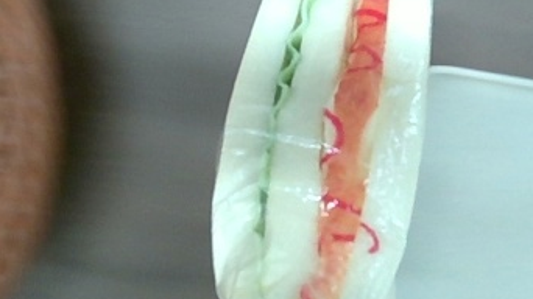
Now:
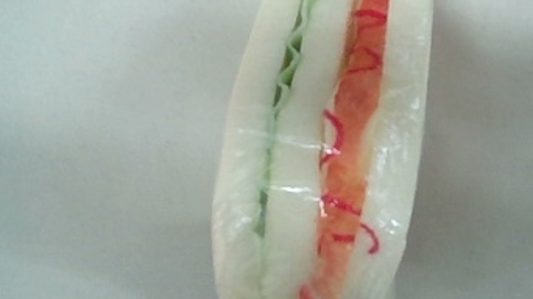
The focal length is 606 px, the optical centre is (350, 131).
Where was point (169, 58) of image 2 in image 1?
out of view
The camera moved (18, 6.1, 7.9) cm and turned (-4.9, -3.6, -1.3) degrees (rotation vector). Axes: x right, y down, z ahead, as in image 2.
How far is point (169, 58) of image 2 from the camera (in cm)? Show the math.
Match in image 1: out of view, so can't triangulate
Depth ≈ 21.8 cm
